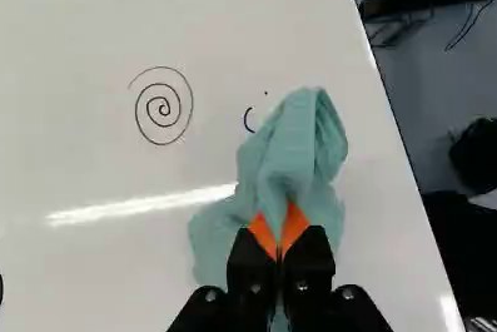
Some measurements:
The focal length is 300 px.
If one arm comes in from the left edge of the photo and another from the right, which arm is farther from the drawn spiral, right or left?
right
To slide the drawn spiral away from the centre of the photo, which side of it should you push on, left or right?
right
